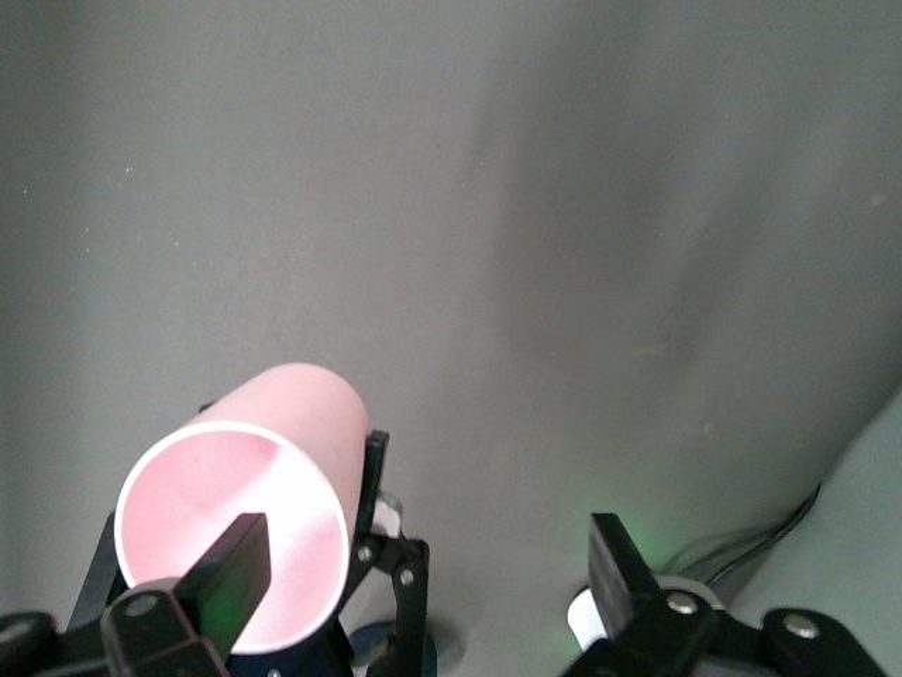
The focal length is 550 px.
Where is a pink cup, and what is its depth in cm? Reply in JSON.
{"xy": [236, 471], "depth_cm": 22.2}
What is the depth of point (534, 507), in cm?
74.5
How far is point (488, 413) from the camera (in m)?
0.68
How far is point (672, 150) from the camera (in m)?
0.56
